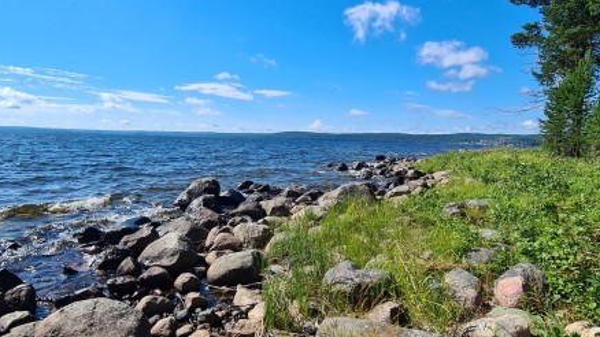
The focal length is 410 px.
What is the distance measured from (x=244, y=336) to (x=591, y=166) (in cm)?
1483

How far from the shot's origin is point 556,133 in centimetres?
2485

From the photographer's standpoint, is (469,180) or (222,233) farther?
(469,180)

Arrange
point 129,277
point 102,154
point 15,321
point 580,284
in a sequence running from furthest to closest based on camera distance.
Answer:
point 102,154 > point 129,277 > point 15,321 > point 580,284

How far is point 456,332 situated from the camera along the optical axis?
13.6 feet

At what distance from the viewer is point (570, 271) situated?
16.1ft

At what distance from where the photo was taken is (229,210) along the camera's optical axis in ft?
48.9

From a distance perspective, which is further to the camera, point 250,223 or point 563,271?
point 250,223

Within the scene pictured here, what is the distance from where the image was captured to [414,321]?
178 inches

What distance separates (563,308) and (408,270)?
1.70 m

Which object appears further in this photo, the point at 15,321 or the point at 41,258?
the point at 41,258

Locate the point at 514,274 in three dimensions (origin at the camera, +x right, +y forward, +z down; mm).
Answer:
(2488, 4914, 1247)

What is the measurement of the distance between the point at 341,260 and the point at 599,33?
22.2 meters

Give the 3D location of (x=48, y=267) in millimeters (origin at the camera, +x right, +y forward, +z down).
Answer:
(-5511, 8565, 2177)

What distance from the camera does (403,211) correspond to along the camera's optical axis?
949 cm

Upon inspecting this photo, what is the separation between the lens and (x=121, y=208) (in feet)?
48.9

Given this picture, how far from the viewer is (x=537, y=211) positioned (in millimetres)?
7536

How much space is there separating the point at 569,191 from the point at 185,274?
28.2 feet

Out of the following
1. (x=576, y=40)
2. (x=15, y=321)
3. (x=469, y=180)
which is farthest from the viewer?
(x=576, y=40)

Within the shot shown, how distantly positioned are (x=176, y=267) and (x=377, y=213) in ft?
14.9

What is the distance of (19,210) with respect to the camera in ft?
44.1

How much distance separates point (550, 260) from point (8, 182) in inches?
872

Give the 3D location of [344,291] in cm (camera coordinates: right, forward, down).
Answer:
(57, 534, 160)
